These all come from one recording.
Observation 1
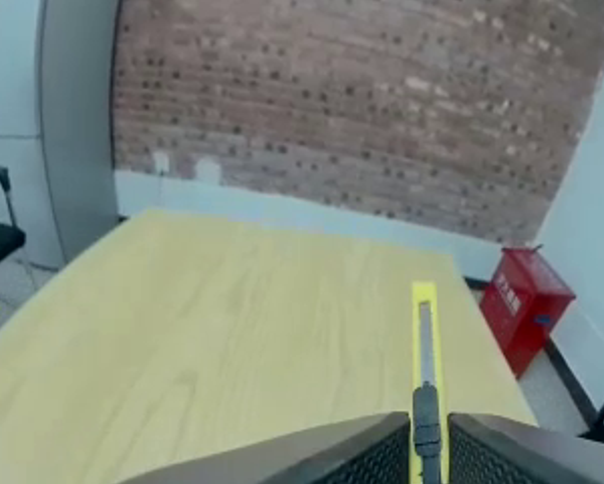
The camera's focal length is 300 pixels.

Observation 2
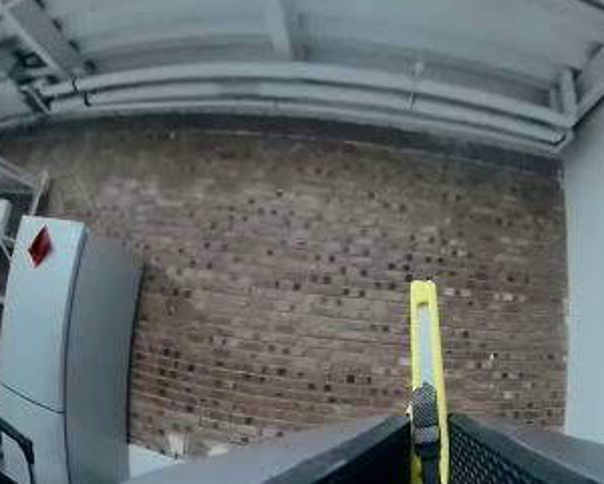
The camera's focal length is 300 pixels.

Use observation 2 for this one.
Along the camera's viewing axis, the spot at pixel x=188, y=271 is 187 centimetres out.
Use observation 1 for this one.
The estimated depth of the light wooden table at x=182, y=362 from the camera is 31 centimetres.
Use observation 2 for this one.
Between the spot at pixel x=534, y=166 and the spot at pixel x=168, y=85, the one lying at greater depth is the spot at pixel x=168, y=85.
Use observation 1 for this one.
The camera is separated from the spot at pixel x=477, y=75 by 123 centimetres.
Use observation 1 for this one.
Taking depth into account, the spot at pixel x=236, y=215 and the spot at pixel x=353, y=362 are 163 centimetres apart.
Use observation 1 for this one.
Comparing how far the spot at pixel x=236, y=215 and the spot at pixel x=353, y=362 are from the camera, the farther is the spot at pixel x=236, y=215.
